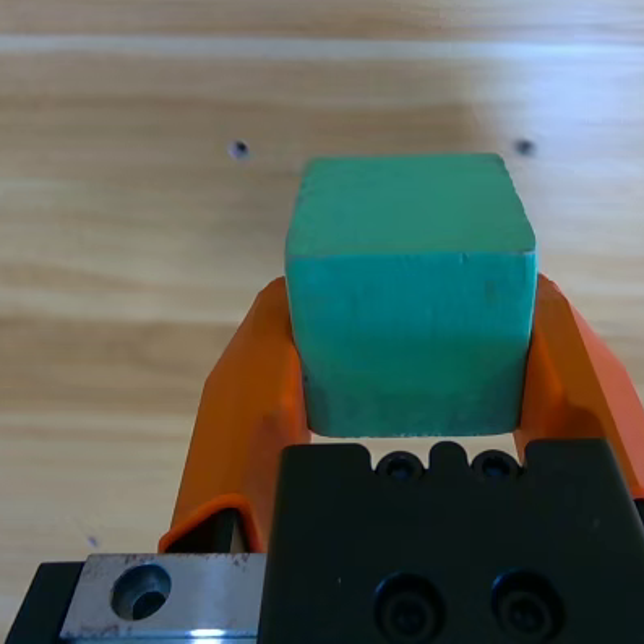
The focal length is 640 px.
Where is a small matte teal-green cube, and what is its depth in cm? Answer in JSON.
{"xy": [409, 289], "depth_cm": 10.5}
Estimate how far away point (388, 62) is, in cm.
14.1
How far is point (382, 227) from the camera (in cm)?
10.8
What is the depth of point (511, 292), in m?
0.10
